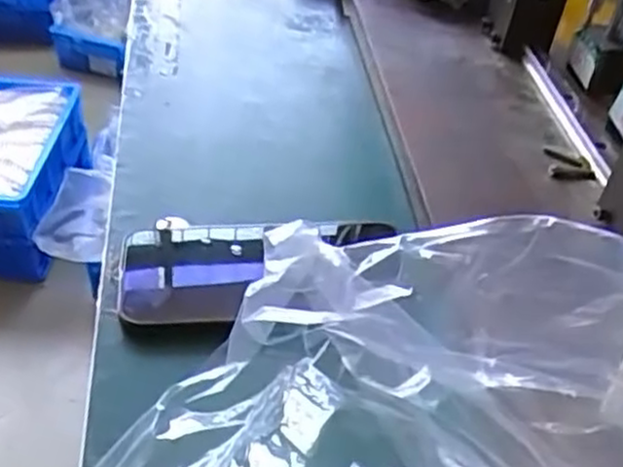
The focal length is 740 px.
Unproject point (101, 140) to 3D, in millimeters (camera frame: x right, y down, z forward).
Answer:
(-469, -206, 1664)

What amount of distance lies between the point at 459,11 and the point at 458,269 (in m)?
0.421

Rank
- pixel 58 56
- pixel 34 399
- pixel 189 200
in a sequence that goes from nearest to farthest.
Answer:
pixel 189 200, pixel 34 399, pixel 58 56

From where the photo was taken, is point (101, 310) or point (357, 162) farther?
point (357, 162)

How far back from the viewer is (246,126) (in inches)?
21.18

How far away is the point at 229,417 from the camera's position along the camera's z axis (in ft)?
1.062

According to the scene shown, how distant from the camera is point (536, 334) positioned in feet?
0.871

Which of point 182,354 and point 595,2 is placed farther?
point 595,2

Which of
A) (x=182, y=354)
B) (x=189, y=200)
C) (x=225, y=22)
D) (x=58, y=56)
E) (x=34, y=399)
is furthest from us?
(x=58, y=56)

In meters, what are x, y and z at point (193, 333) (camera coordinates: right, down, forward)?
(-0.061, 0.051, 0.376)

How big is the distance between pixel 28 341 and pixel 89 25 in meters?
1.121

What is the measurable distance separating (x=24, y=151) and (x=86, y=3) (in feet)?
2.915

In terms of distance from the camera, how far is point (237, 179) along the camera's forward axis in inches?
19.52

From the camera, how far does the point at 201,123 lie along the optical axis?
0.547m

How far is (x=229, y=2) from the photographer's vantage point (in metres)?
0.725

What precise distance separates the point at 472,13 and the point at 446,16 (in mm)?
23

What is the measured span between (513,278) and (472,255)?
1.9cm

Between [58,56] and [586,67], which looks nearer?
[586,67]

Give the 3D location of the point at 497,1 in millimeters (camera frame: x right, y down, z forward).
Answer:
(147, -182, 609)

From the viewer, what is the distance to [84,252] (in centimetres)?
136.3

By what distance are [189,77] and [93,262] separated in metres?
0.839

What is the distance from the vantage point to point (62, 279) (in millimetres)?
1401

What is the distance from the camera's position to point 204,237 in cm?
43.4
